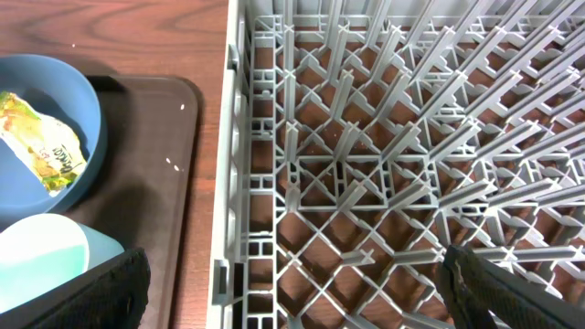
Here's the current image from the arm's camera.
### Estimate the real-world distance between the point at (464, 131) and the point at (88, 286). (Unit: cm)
28.6 cm

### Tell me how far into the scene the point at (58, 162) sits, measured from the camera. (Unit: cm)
30.9 cm

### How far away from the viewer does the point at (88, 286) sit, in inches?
2.6 in

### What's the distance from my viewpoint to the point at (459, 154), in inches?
12.7 in

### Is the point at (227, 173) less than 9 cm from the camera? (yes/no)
no

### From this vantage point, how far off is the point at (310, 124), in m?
0.345 m

